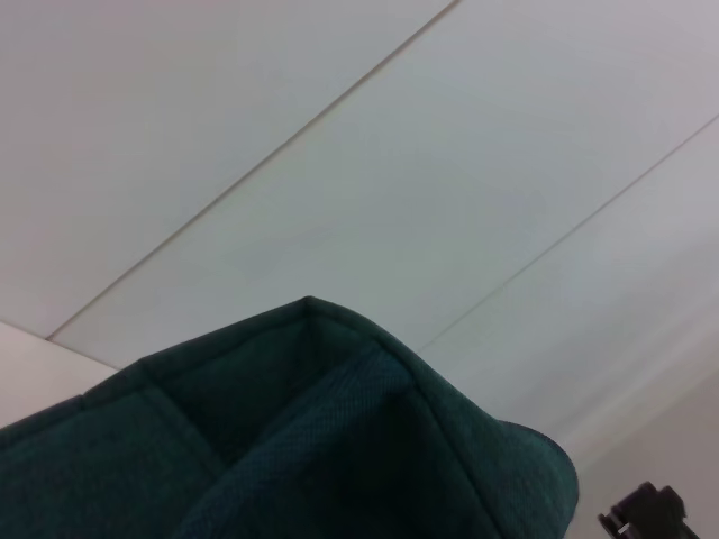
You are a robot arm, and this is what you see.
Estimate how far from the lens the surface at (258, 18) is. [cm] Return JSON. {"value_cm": 37.4}
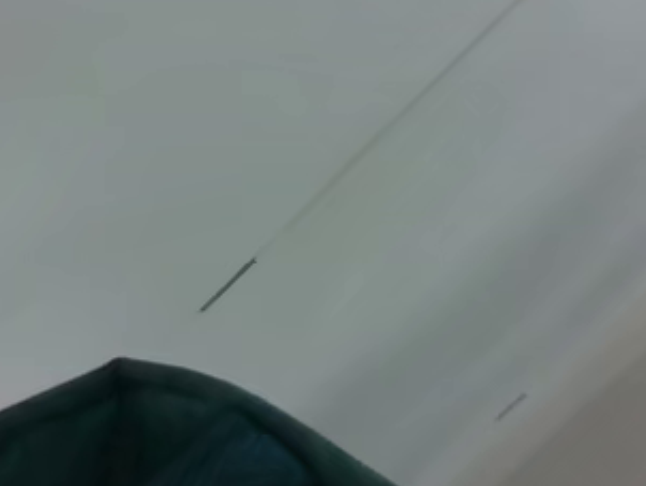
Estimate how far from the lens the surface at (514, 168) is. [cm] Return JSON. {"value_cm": 83.6}
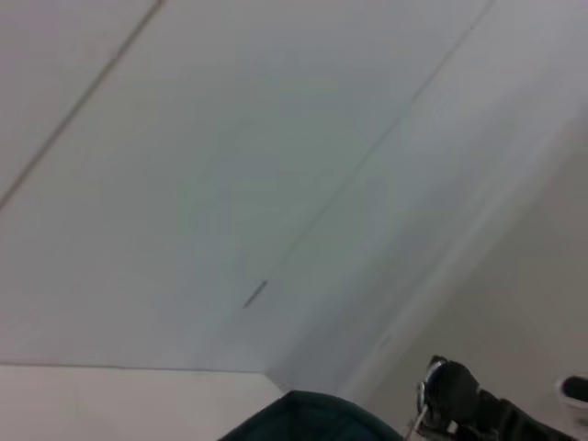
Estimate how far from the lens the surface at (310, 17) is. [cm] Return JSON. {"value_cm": 42.7}
